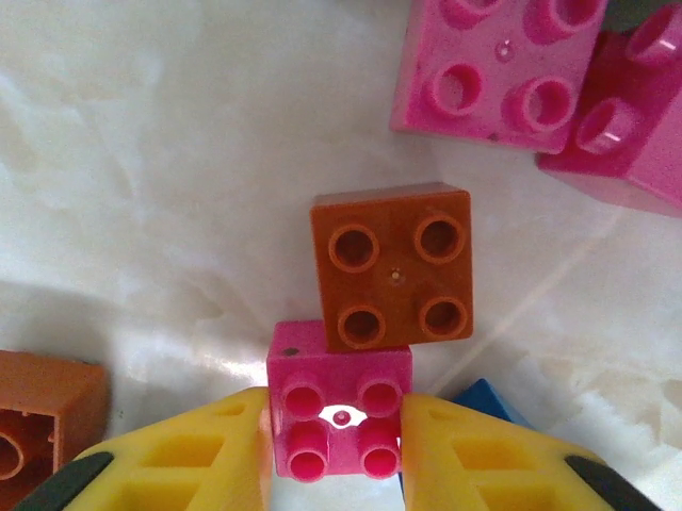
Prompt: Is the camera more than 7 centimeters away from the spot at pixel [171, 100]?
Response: yes

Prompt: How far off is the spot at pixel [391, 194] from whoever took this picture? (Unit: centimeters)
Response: roughly 8.6 centimeters

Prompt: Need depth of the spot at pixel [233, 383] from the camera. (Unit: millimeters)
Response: roughly 113 millimeters

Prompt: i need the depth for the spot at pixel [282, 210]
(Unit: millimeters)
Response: roughly 100 millimeters

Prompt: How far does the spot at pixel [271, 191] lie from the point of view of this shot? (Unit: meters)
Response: roughly 0.099 meters

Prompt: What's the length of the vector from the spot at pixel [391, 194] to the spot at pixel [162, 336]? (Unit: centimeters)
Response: roughly 6.9 centimeters

